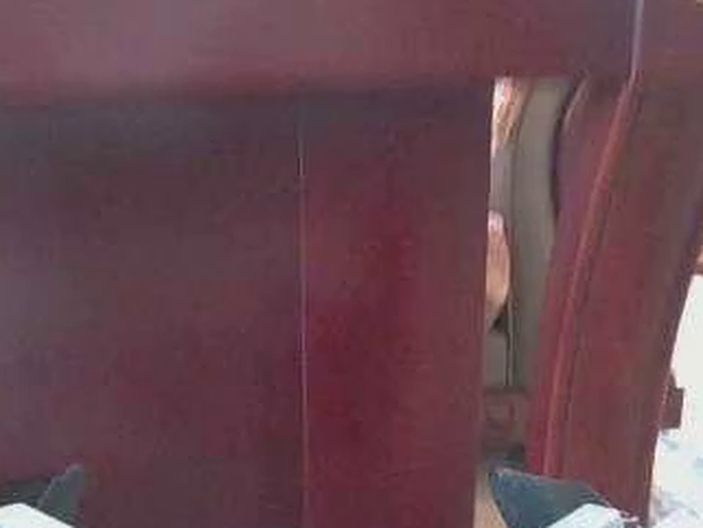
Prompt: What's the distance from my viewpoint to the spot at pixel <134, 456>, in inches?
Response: around 33.9 inches

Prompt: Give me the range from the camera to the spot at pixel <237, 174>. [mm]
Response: around 814 millimetres

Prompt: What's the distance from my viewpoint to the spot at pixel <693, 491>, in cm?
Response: around 133.9 centimetres

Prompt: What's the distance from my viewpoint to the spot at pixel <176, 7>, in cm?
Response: around 36.4 centimetres

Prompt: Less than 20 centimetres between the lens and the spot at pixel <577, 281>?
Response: no

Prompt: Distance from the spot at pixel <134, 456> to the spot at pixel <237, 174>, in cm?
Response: around 31.1 centimetres

